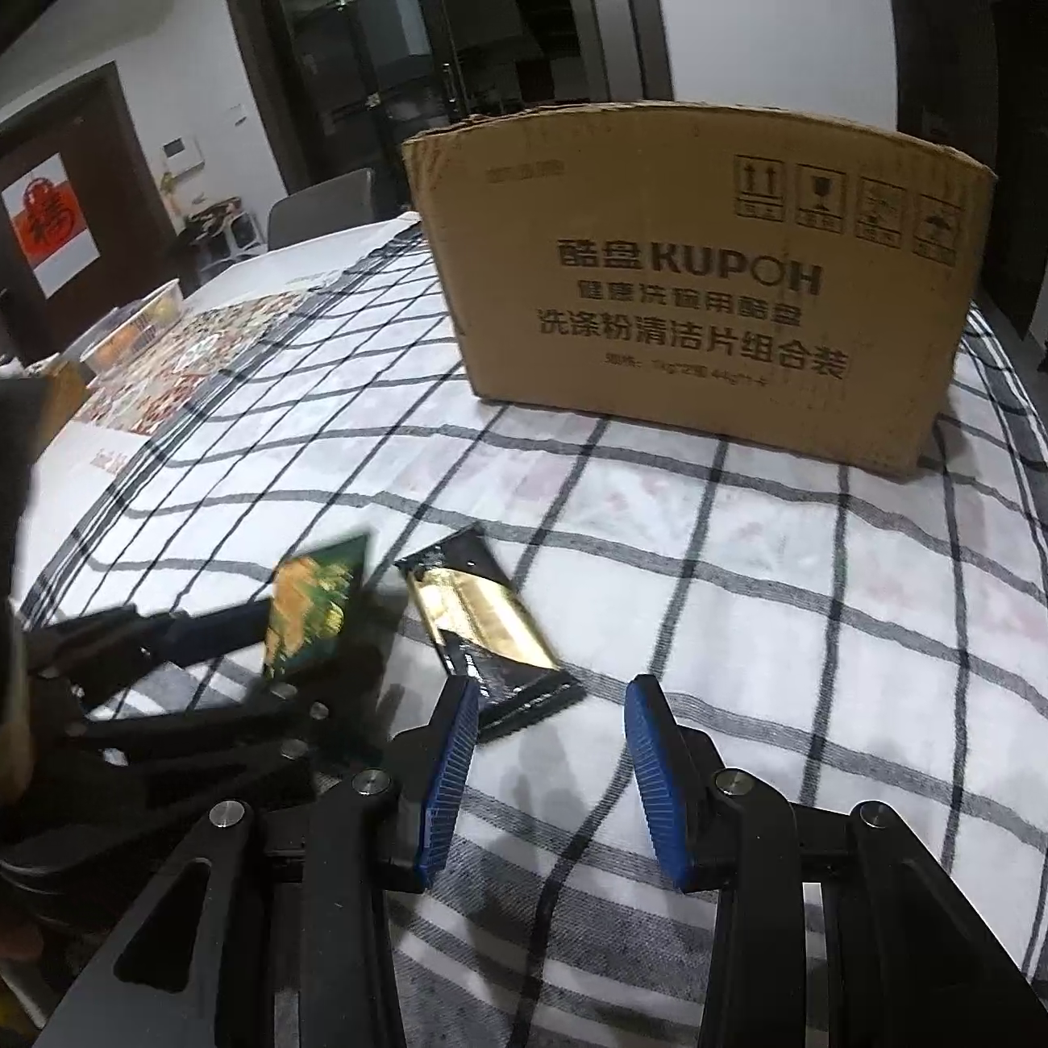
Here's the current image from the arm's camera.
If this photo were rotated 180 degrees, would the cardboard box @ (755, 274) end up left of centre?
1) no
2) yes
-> 2
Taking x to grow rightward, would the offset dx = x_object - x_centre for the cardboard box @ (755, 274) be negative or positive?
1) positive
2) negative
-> 1
